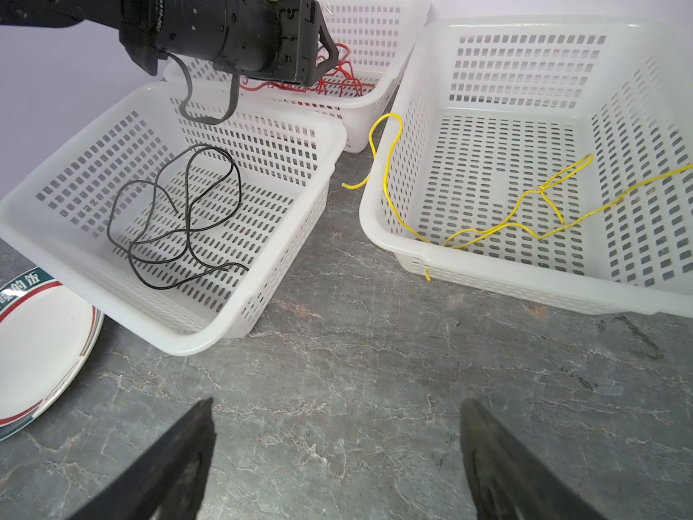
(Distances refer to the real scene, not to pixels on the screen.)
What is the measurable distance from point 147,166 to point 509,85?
53.4 centimetres

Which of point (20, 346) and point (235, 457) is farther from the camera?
point (20, 346)

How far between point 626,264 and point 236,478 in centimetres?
39.5

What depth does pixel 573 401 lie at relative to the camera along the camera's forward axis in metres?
0.26

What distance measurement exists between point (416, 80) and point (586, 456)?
1.203ft

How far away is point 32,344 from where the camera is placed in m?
0.34

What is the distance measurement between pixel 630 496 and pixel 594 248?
20.0cm

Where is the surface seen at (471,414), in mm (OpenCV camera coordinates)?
(36, 41, 86)

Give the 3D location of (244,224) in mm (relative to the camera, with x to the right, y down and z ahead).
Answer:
(-139, -45, 388)

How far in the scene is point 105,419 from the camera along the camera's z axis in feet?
0.97

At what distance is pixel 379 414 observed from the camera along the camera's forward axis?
0.27 m

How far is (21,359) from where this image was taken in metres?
0.33

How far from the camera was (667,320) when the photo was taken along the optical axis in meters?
0.28

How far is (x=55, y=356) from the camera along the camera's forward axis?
329 millimetres

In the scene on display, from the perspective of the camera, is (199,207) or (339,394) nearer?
(339,394)

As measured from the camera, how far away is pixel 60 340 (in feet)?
1.11

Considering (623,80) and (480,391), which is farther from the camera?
(623,80)

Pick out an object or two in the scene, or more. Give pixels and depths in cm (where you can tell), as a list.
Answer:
- plate [18,352]: 33.7 cm
- black cable [185,215]
- yellow cable [501,226]
